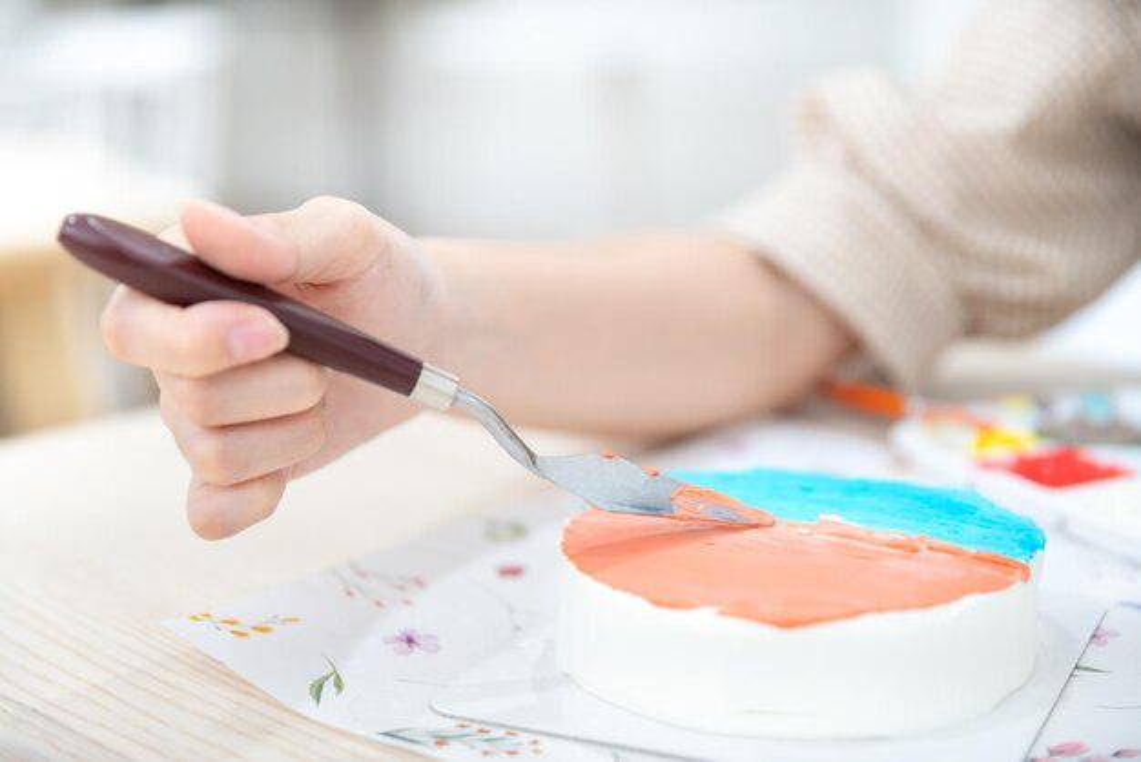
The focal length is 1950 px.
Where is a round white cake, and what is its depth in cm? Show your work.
Pixel: (806, 609)
Edge pixels: (562, 617), (1036, 598)
Apparent size = sqrt((1036 - 562)^2 + (617 - 598)^2) = 474 px
Physical size: about 12.2 cm
Depth = focal length * physical size / apparent size = 1950 * 12.2 / 474 = 50.2 cm
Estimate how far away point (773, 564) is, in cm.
51.2
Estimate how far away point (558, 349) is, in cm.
70.0
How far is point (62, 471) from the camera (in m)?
0.729
